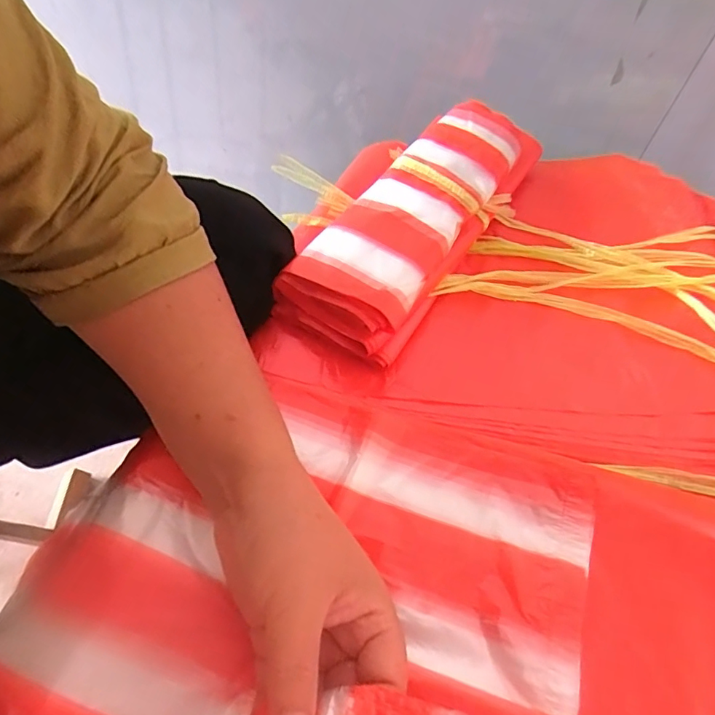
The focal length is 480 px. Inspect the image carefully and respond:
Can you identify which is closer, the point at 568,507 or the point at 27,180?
the point at 27,180

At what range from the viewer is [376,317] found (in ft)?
1.170

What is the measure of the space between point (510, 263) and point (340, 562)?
1.114 ft

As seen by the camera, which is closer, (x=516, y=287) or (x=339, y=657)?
(x=339, y=657)

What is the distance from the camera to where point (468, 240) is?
46.5 cm

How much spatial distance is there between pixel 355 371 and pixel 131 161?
21.0 cm

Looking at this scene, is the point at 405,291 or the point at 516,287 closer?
the point at 405,291

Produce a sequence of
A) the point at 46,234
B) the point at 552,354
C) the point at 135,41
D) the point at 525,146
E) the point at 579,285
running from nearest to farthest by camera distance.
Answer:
the point at 46,234 → the point at 552,354 → the point at 579,285 → the point at 525,146 → the point at 135,41

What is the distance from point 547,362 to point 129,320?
0.322 m

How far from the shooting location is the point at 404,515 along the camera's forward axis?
31.0 cm

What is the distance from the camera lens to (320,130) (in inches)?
47.31

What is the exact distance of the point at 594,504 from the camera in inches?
11.78

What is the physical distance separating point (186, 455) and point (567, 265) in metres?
0.390

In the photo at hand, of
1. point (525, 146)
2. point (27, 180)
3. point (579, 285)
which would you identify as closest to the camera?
point (27, 180)

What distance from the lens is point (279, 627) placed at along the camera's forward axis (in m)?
0.214

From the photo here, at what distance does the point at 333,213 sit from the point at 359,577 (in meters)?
0.364

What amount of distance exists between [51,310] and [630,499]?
1.306 ft

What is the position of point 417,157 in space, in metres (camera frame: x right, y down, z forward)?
(0.057, -0.190, 0.458)

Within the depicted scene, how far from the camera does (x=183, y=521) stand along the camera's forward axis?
0.299m

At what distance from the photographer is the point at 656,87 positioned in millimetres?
616

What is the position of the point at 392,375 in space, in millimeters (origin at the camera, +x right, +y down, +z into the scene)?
(28, 14, 386)

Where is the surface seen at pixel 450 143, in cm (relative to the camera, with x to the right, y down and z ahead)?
(9.1, -21.1, 47.4)

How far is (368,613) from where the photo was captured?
23.7cm
